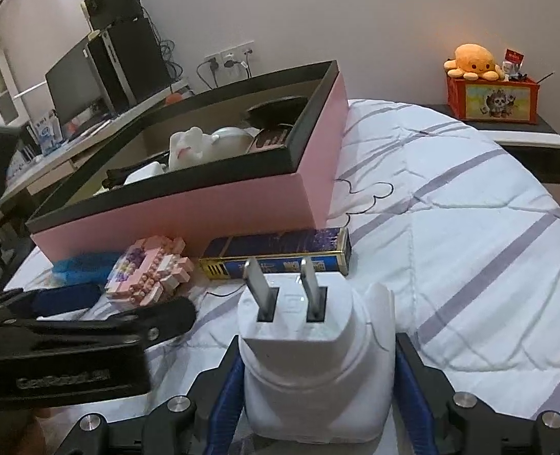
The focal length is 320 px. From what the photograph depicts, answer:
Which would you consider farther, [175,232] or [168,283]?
[175,232]

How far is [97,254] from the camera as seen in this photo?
22.2 cm

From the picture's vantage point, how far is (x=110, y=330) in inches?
4.02

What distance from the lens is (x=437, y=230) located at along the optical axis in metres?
0.146

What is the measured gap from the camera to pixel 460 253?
0.425 feet

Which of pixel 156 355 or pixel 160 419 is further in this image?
pixel 156 355

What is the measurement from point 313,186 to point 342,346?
101 mm

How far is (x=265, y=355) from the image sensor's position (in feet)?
0.260

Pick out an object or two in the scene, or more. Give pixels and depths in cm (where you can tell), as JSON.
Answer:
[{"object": "white plug adapter", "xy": [318, 373], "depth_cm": 7.8}, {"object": "orange plush", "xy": [472, 59], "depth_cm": 78.6}, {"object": "donut", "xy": [150, 271], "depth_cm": 16.3}, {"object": "monitor", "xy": [72, 82]}]

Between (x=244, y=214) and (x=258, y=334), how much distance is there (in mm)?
95

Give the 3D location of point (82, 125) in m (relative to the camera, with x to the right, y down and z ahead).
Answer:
(-1.147, -0.615, 1.500)

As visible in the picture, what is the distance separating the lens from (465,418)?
2.21 inches

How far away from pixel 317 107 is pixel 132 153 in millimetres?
297

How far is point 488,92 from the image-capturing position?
2.701ft

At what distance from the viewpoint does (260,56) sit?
118.7 centimetres

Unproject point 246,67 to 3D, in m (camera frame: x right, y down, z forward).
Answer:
(-0.154, -0.679, 1.213)

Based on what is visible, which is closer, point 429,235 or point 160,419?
point 160,419

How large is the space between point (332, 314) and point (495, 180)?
157 millimetres
